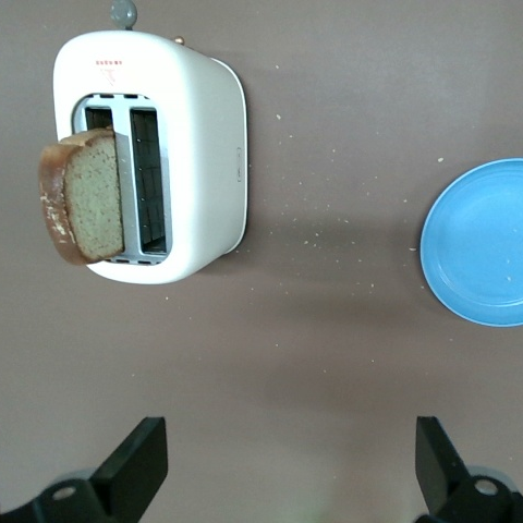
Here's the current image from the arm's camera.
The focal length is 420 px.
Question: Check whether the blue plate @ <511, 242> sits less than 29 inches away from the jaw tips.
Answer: Yes

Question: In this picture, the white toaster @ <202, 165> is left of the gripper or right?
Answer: Left

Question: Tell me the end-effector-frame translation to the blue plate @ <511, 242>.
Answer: Right: 23.6 centimetres, up: 6.1 centimetres and forward: 34.0 centimetres

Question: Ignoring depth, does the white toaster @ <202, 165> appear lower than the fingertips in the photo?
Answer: No

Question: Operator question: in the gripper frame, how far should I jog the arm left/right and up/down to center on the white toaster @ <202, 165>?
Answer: Left: 9.6 centimetres and up: 13.4 centimetres

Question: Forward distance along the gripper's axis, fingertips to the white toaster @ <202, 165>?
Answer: Approx. 22.7 centimetres

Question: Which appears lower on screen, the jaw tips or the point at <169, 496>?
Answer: The point at <169, 496>

